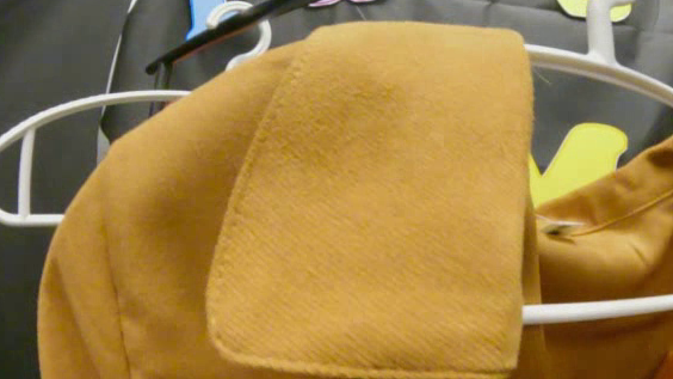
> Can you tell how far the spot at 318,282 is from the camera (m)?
0.060 meters.
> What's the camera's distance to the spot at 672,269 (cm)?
10.6 centimeters.
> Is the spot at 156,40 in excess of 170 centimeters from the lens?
Nope.
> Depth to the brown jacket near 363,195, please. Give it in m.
0.067 meters.
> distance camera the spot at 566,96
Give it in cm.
54.7 centimeters.
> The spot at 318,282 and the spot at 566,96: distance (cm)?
65.8 centimeters.
